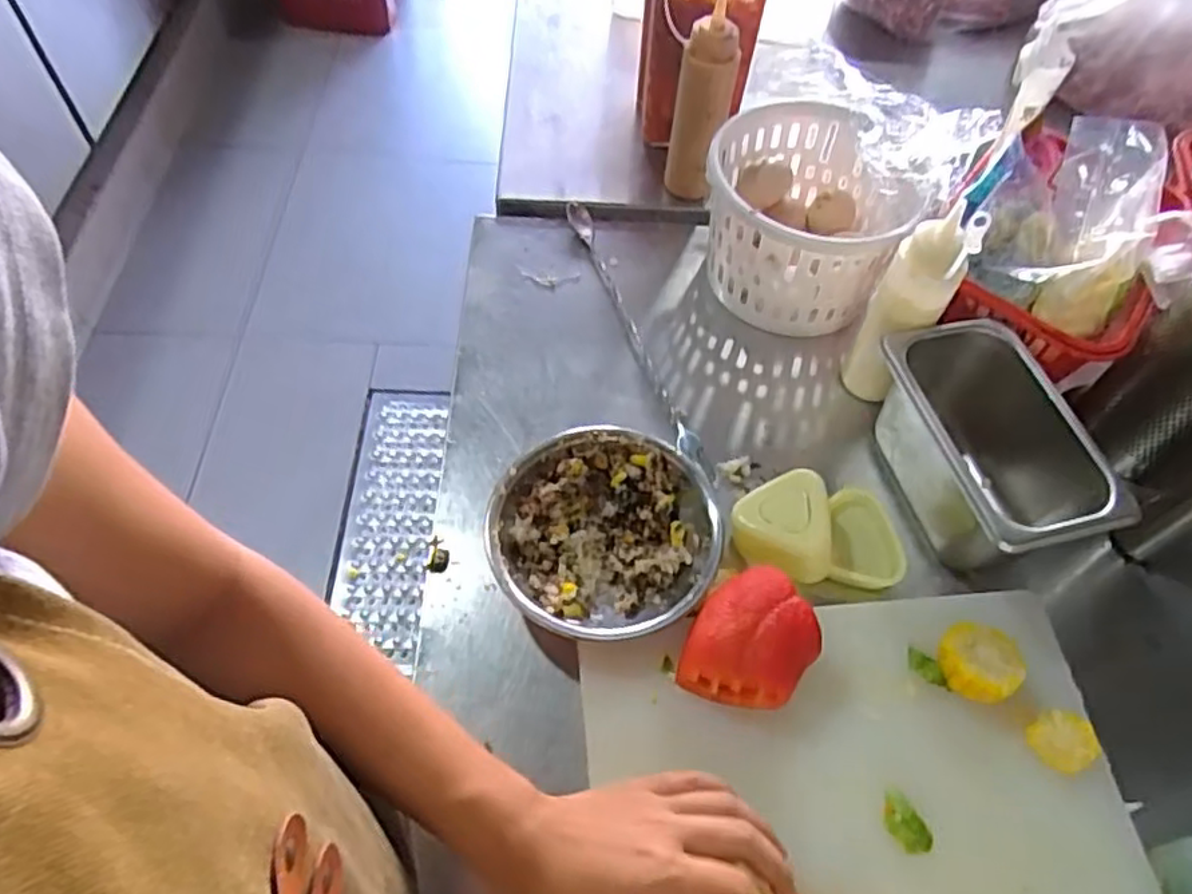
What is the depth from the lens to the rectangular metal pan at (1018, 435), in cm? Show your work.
Opposite edges: (923, 328), (1045, 548)
Actual span parallel to the image plane ≈ 17.5 cm
Apparent span = √((1045 - 923)² + (548 - 328)²) = 252 px
Focal length ≈ 780 px
Depth = focal length · actual span / apparent span = 780 · 17.5 / 252 = 54.2 cm
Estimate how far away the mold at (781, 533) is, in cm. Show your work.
Opposite edges: (799, 468), (799, 584)
Actual span parallel to the image plane ≈ 7.9 cm
Apparent span = 584 - 468 = 116 px
Depth = focal length · actual span / apparent span = 780 · 7.9 / 116 = 53.1 cm
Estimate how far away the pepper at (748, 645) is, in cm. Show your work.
Opposite edges: (782, 571), (716, 702)
Actual span parallel to the image plane ≈ 8.9 cm
Apparent span = √((782 - 716)² + (702 - 571)²) = 147 px
Depth = focal length · actual span / apparent span = 780 · 8.9 / 147 = 47.2 cm
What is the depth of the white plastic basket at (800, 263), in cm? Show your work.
Opposite edges: (814, 99), (814, 337)
Actual span parallel to the image plane ≈ 19.9 cm
Apparent span = 337 - 99 = 238 px
Depth = focal length · actual span / apparent span = 780 · 19.9 / 238 = 65.2 cm
